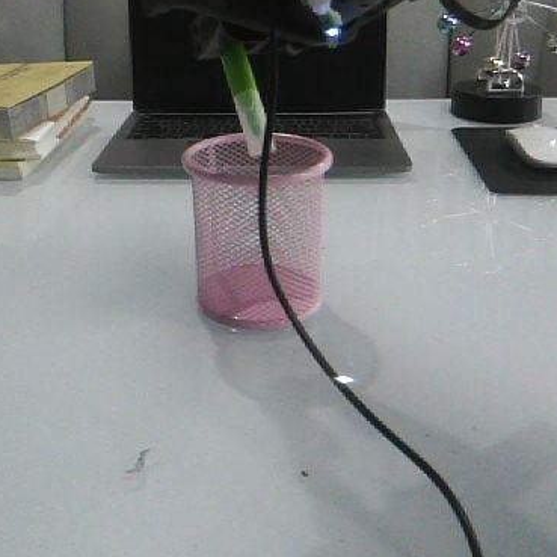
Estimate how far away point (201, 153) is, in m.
0.467
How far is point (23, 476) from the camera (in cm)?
33.7
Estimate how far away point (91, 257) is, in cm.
54.5
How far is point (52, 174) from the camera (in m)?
0.713
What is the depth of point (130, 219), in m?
0.610
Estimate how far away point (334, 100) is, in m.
0.880
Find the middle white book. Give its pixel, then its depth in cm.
(36, 144), 70.1 cm
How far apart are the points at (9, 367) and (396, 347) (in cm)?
21.9
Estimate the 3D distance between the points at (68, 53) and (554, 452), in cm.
110.5
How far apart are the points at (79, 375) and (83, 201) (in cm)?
26.6
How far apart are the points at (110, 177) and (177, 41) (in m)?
0.250
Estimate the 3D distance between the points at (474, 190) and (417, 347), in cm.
26.9
